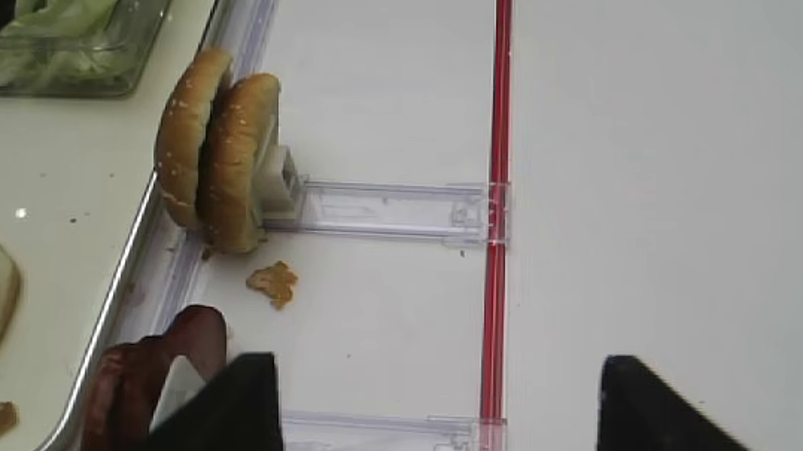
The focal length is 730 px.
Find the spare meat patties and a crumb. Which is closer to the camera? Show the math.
Spare meat patties: at (148, 381), depth ≈ 29.2 cm
Crumb: at (271, 283), depth ≈ 37.6 cm
Depths: 29.2 < 37.6
Closer: spare meat patties
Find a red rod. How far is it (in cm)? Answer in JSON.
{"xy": [493, 232], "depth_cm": 39.6}
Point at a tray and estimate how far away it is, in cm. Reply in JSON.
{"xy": [103, 308], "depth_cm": 35.2}
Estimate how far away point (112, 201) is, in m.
0.408
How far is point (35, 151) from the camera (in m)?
0.429
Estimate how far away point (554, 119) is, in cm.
44.2
